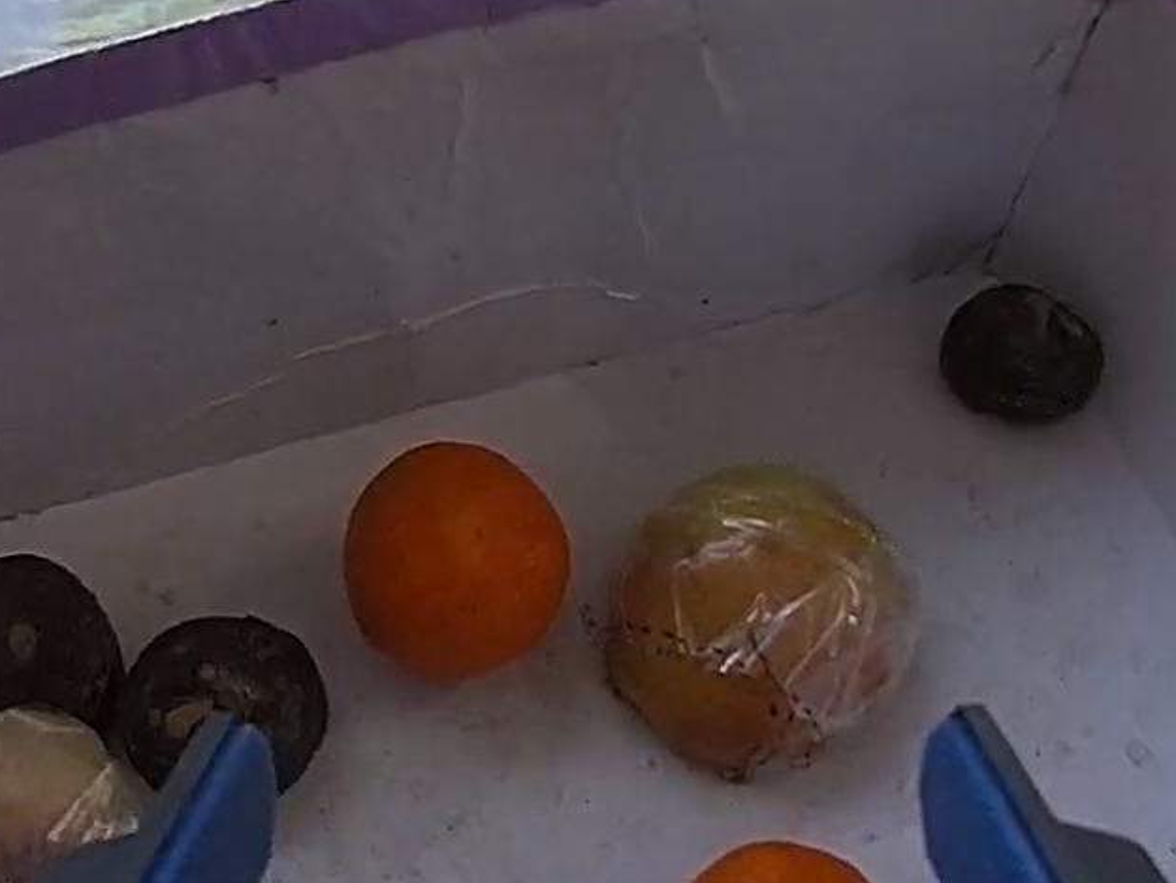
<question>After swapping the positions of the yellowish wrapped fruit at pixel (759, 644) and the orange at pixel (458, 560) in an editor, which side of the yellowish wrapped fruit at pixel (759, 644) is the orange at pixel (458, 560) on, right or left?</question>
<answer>Right.</answer>
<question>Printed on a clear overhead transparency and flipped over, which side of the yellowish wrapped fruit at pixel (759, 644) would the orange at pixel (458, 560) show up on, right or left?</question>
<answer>Right.</answer>
